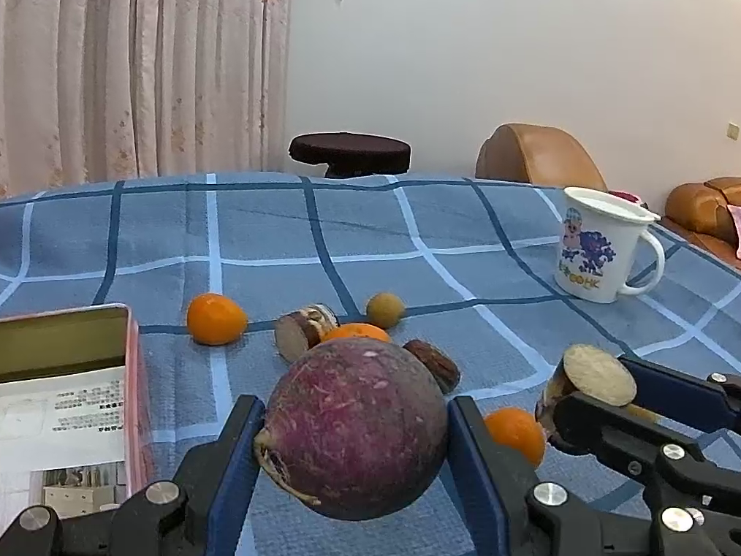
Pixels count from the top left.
Rotate the picture so its right edge becomes the top. Is the purple fruit seen at x=353, y=438 now below or above the orange seen at x=215, y=319? Format: JSON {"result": "above"}
Suppose the image is rotated 180 degrees. Which of the orange seen at x=215, y=319 or the purple fruit seen at x=353, y=438 would end up nearer the top edge? Format: JSON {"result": "the purple fruit"}
From the camera's view, which side of the purple fruit seen at x=353, y=438 should I push, right or left, to slide it away from the orange seen at x=215, y=319? Format: JSON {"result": "left"}
